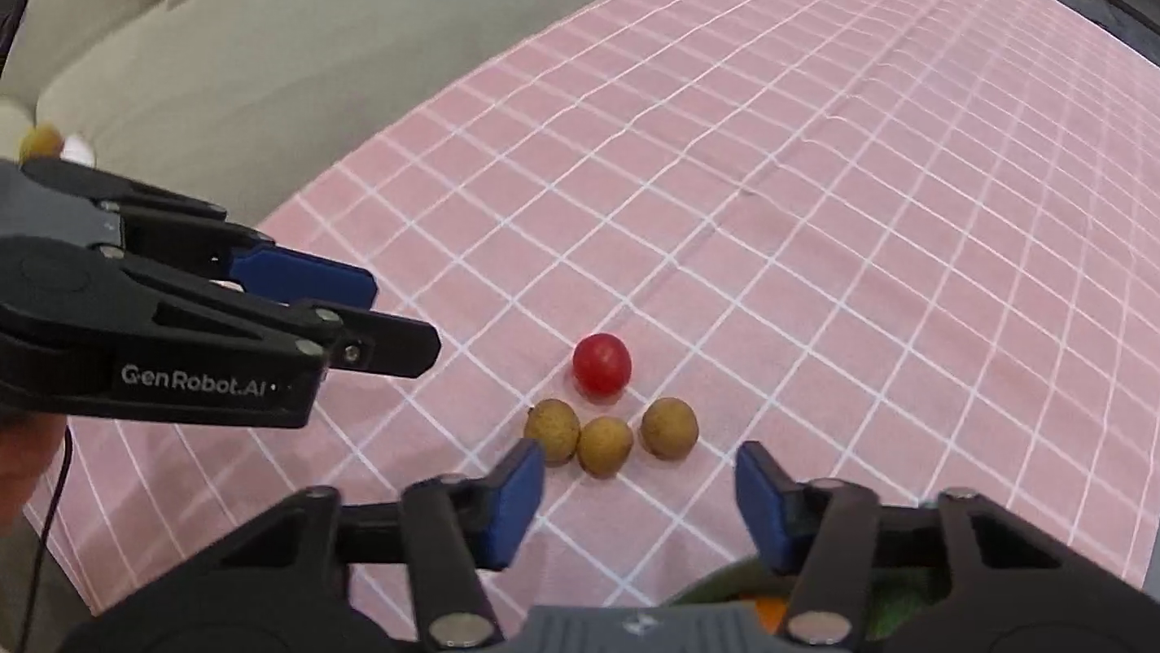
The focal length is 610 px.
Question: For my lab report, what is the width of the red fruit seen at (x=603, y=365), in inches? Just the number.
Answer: 1.1

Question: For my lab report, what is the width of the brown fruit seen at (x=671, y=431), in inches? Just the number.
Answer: 1.0

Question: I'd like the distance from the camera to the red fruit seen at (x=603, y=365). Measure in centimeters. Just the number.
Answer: 27.7

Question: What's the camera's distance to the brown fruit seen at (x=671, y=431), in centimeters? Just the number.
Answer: 26.2

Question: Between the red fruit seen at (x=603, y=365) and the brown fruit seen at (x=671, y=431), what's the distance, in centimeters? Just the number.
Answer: 4.4

